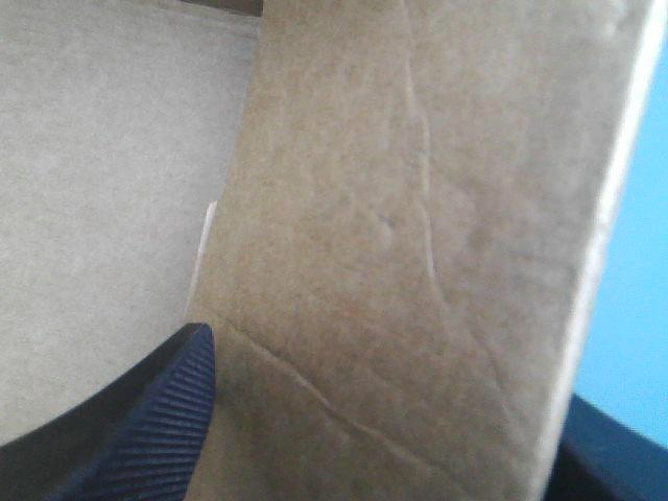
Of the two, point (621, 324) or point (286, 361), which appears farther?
point (621, 324)

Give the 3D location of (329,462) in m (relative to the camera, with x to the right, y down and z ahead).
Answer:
(-0.001, 0.042, 0.091)

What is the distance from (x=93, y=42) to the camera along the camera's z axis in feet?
0.596

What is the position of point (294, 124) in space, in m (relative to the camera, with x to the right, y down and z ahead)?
(-0.009, -0.023, 0.118)

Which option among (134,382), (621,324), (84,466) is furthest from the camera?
(621,324)

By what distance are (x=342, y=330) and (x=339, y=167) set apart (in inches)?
1.23

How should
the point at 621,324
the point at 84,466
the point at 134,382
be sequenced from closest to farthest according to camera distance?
1. the point at 84,466
2. the point at 134,382
3. the point at 621,324

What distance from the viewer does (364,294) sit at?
9.0cm

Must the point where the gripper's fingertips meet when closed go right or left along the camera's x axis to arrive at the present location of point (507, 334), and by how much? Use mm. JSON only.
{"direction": "right", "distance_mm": 22}

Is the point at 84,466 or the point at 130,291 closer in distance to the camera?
the point at 84,466

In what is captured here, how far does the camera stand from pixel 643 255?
0.545ft

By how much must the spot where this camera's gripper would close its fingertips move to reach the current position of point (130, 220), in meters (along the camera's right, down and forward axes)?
(-0.072, -0.034, 0.060)

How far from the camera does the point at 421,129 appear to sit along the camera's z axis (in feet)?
0.282

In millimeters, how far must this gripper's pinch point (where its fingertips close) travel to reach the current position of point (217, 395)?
30

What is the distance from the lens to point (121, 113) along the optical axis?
0.182m

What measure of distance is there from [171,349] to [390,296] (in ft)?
0.152

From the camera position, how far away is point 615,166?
0.212ft

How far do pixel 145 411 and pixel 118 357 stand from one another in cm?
11.4

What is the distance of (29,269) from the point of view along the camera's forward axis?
0.187 metres

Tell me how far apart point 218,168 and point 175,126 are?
0.021m

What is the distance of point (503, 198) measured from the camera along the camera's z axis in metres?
0.074

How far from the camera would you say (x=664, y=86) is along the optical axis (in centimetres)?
16.3

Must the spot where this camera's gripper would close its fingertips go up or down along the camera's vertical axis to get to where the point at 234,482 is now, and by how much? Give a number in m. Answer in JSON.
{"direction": "down", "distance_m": 0.024}

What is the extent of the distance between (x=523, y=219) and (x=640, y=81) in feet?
0.072

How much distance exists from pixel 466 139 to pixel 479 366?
1.33 inches

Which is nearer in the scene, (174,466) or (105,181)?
(174,466)

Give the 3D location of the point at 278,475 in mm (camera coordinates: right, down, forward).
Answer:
(-11, 49, 102)
